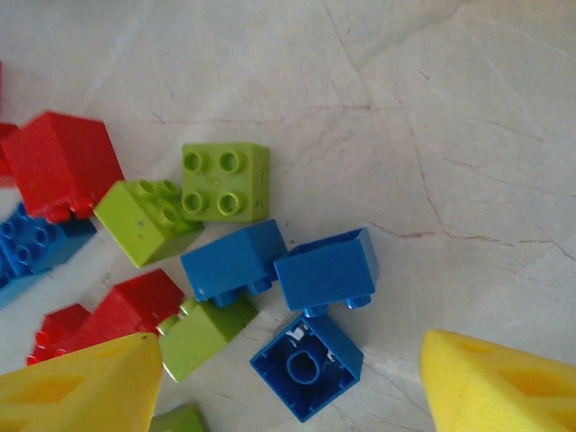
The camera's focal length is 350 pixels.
Is it wrong to say the blue lego seen at <310, 364> isn't to the left of the lime green brick seen at <194, 333>?
no
Someone behind the camera has a finger on the lime green brick seen at <194, 333>. Should I tell them to slide it left or right to reach the blue lego seen at <310, 364>?
right
